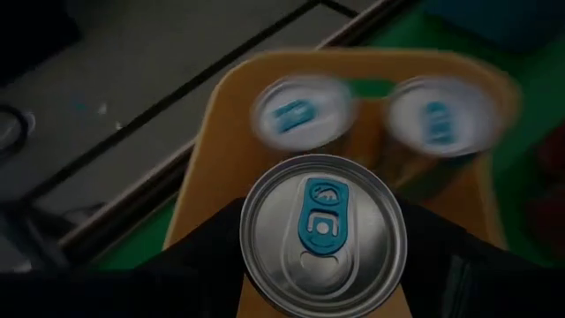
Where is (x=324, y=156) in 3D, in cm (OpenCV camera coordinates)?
(1.4, -0.2, 9.9)

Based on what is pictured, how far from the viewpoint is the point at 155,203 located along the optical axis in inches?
11.00

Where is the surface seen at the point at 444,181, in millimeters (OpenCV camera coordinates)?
(91, 11, 162)

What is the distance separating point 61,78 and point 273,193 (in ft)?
7.046

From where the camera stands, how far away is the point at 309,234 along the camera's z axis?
86 mm

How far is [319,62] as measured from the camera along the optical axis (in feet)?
0.663

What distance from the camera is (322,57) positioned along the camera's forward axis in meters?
0.200

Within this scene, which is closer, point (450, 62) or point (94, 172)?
point (450, 62)

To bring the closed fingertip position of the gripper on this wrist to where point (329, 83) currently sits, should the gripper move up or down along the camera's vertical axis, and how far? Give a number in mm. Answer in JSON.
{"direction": "up", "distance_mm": 63}

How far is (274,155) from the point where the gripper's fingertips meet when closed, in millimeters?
51

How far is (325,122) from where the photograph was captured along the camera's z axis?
0.150 m

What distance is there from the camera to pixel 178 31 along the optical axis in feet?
5.969

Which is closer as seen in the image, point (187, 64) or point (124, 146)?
point (124, 146)

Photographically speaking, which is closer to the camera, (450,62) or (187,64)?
(450,62)

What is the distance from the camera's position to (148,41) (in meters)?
1.799

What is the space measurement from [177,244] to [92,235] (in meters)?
0.249

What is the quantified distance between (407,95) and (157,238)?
0.241 m

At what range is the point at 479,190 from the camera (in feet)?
0.604

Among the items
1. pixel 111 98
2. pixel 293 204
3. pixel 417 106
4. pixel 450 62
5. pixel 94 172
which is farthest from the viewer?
pixel 111 98

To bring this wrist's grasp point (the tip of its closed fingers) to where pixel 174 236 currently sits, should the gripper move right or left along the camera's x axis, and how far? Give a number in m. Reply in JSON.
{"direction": "left", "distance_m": 0.065}

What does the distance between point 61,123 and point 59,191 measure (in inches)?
16.90

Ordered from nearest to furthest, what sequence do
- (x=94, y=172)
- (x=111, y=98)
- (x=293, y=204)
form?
1. (x=293, y=204)
2. (x=94, y=172)
3. (x=111, y=98)

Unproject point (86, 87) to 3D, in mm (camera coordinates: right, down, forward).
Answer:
(-1147, -426, 1636)

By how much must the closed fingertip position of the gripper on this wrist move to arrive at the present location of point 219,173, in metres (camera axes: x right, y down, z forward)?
(-0.050, -0.012, 0.068)

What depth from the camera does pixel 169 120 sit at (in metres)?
1.462

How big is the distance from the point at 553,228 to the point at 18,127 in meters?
2.098

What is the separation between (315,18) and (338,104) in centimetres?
183.0
